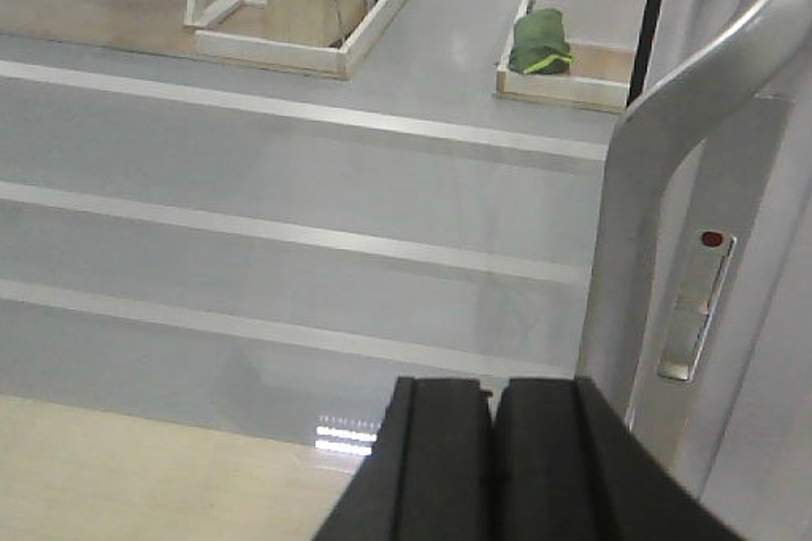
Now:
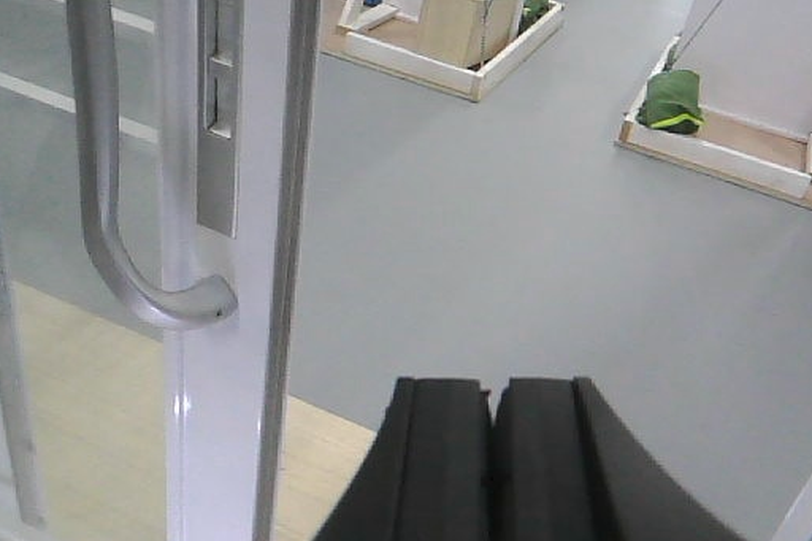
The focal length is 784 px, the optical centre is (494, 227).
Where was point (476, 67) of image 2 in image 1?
[338, 43]
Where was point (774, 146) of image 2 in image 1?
hidden
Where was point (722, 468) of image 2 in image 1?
hidden
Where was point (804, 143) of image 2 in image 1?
hidden
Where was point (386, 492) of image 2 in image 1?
on the gripper
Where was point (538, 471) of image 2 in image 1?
on the gripper
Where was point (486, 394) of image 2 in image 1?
on the gripper
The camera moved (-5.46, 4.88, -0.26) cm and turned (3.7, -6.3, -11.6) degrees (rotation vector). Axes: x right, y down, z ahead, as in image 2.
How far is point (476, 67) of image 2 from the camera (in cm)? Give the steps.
Match in image 1: (338, 43)
Lens distortion: small
With the camera's turn undone = (338, 43) rotated by (-3.7, 6.3, 11.6) degrees = (461, 79)
Parallax in x = 461 - 476 = -15 px
Pixels from centre = 461 - 494 = -33 px
Depth = (focal length · move right - pixels from centre · move ahead) / parallax = (784 · (-5.46) - (-33) · (-0.26)) / (-15) = (-4280.64 - 8.58) / (-15) = -4289.22 / (-15) = 285.9 cm
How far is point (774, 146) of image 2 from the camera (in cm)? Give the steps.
Match in image 1: hidden, so can't triangulate
Depth by eye ≈ 288.1 cm
